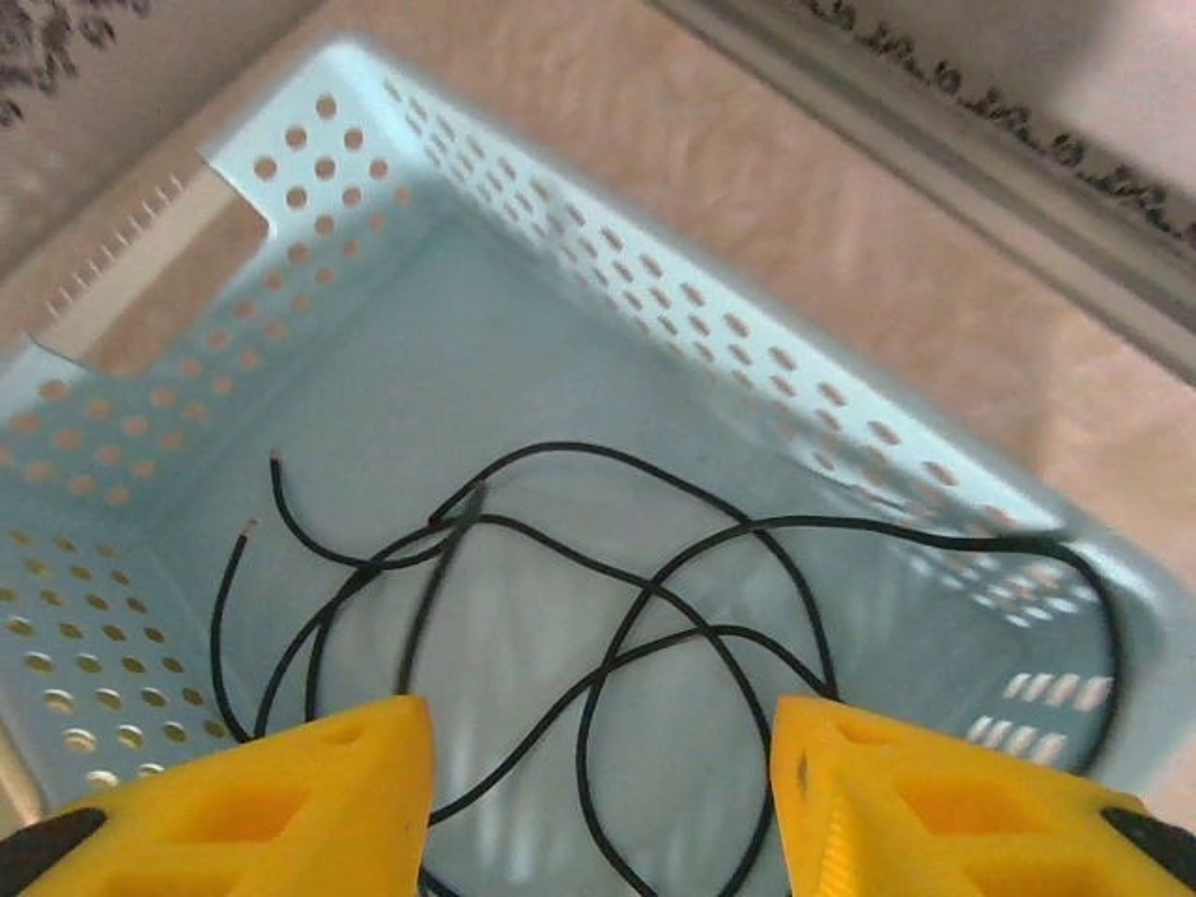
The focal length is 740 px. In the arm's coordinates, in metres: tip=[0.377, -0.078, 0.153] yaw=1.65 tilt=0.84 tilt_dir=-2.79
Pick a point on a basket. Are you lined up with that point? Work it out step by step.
Basket: pixel (561, 243)
Spot straight below the gripper: (734, 728)
Gap right in the image ≈ -0.040 m
Gap up in the image ≈ 0.149 m
Image right, in the arm's axes = (cos(yaw), sin(yaw)) = (cos(1.65), sin(1.65)) = (-0.079, 0.997)
Image up, in the arm's axes = (-sin(yaw), cos(yaw)) = (-0.997, -0.079)
Move = gap right * image right + gap up * image up = -0.040 * (-0.079, 0.997) + 0.149 * (-0.997, -0.079) = (-0.145, -0.052) m
Target = tip + move = (0.377, -0.078) + (-0.145, -0.052) = (0.232, -0.130) m
Length of the move = sqrt((-0.145)^2 + (-0.052)^2) = 0.154 m
Lined up (within 0.02 m)? 0.154 >= 0.02, so no
